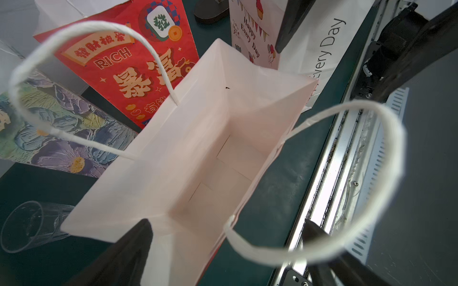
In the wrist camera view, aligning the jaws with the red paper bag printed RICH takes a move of 19cm left and 7cm up.
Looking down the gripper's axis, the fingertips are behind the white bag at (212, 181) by 23cm.
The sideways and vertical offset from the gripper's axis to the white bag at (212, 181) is 3cm left and 16cm down.
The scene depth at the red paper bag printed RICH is 28cm.
